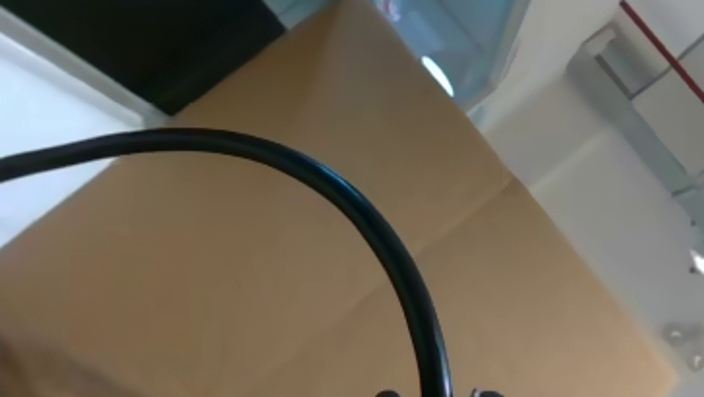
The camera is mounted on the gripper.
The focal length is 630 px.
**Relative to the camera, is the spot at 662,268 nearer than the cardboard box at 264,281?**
no

